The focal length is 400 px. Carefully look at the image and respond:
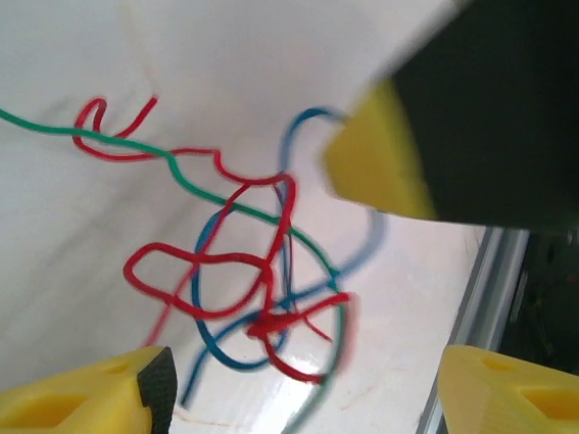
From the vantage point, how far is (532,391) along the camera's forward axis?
7.0 centimetres

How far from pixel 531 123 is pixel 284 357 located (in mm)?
157

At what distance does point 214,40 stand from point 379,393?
0.224m

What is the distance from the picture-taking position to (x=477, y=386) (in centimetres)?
7.4

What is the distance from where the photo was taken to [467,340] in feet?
0.831

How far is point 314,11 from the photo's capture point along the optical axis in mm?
293

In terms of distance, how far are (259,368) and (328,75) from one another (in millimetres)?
195

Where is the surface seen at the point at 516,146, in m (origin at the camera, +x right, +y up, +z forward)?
(0.045, 0.014, 0.077)

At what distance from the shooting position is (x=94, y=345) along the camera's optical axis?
16.3cm

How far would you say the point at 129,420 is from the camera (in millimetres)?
74

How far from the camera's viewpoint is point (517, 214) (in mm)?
81

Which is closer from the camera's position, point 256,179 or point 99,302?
point 99,302

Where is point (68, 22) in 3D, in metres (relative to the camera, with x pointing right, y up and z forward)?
(-0.112, 0.099, 0.205)

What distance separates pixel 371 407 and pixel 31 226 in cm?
18.3

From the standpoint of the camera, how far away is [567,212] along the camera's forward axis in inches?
2.98

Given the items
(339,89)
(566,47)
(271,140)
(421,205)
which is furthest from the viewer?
(339,89)

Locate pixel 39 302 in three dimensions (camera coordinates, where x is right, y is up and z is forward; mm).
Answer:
(-99, -34, 160)

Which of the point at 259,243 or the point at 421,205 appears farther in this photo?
the point at 259,243

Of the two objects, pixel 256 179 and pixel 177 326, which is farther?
pixel 256 179

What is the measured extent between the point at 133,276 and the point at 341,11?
25.0 cm

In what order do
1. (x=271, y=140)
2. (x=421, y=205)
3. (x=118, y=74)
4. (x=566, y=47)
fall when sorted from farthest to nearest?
1. (x=271, y=140)
2. (x=118, y=74)
3. (x=421, y=205)
4. (x=566, y=47)

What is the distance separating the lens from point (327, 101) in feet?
0.879

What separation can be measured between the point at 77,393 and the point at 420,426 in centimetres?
20.0
